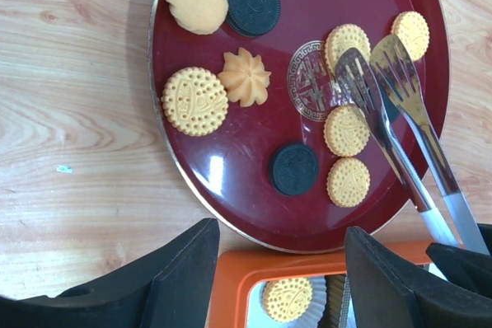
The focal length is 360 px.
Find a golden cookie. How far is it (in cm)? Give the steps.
Pixel: (194, 99)
Endpoints: (171, 77), (219, 125)
Span in the image = √((219 − 171)² + (125 − 77)²) = 68 px
Actual span ≈ 4.7 cm
Depth = focal length × actual span ÷ span in the image = 360 × 4.7 ÷ 68 = 24.9 cm
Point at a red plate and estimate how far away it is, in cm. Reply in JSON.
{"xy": [296, 224], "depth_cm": 32.7}
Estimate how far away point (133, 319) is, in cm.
6.8
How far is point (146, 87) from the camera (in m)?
0.251
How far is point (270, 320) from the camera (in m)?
0.322
